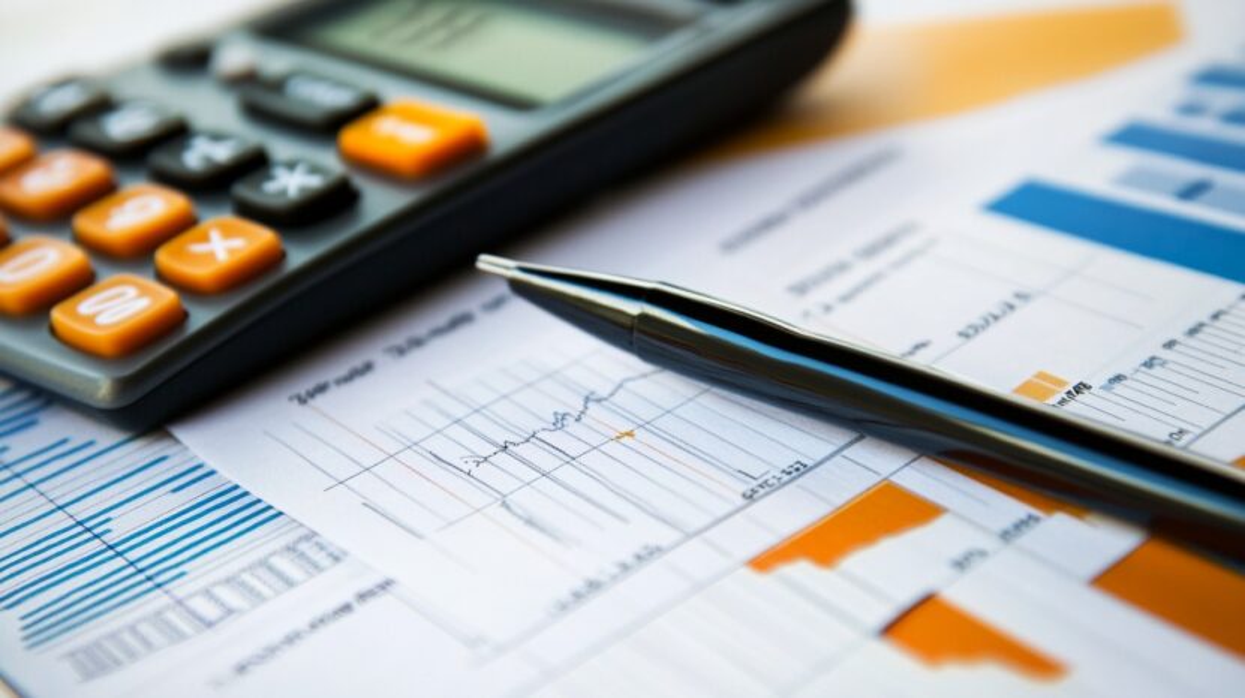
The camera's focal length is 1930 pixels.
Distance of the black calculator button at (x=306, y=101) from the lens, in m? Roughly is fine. 0.24 metres.
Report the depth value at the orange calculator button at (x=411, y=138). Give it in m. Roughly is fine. 0.23 metres.
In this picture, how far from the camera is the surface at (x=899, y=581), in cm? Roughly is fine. 18 centimetres.
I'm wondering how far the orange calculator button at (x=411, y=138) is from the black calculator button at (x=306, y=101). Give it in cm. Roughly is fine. 2 centimetres.
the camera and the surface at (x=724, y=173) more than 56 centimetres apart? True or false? False.
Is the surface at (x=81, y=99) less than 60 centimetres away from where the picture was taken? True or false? True.
